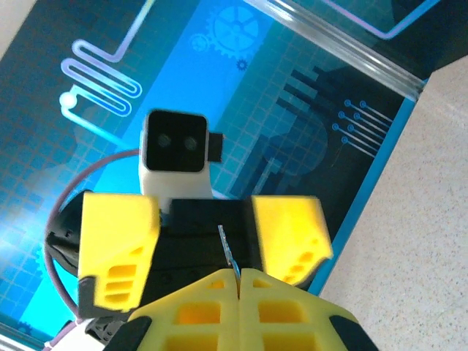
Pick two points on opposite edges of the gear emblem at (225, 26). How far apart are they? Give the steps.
Actual span: about 13.8 cm
Endpoints: (208, 19), (256, 40)
Span in the image = sqrt((256 - 208)^2 + (40 - 19)^2) = 52 px
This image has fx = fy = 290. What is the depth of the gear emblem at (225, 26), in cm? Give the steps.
Distance from the camera = focal length * actual span / span in the image = 290 * 13.8 / 52 = 77.0 cm
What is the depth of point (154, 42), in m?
0.74
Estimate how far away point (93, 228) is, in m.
0.11
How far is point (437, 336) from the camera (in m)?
0.36
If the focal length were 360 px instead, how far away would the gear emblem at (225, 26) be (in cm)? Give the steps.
Distance from the camera = focal length * actual span / span in the image = 360 * 13.8 / 52 = 95.5 cm
